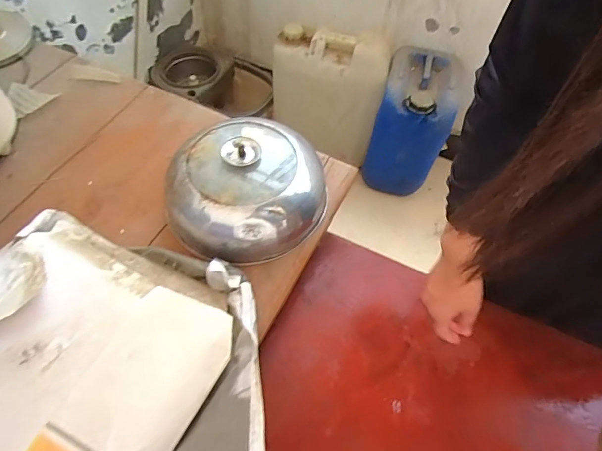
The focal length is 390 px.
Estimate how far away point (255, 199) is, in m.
0.543
